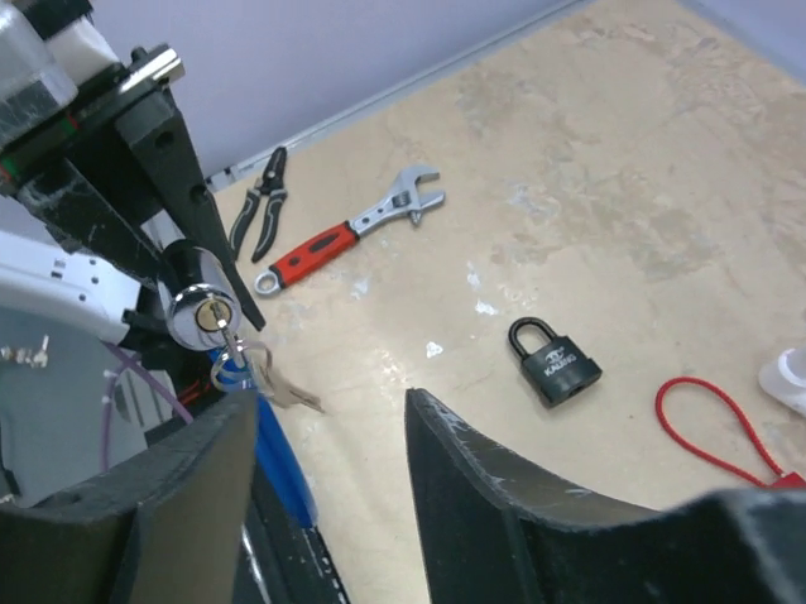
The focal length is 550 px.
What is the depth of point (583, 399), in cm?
51.1
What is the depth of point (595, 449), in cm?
49.0
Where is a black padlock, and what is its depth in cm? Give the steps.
Location: (560, 370)
Endpoints: (523, 317), (576, 392)
Span in pixels = sqrt((576 - 523)**2 + (392 - 317)**2) = 92 px
Physical span ~ 9.1 cm
Distance = focal length * physical span / span in pixels = 550 * 9.1 / 92 = 54.4 cm
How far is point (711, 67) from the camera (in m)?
0.655
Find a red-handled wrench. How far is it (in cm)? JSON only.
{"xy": [404, 202], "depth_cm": 64.2}
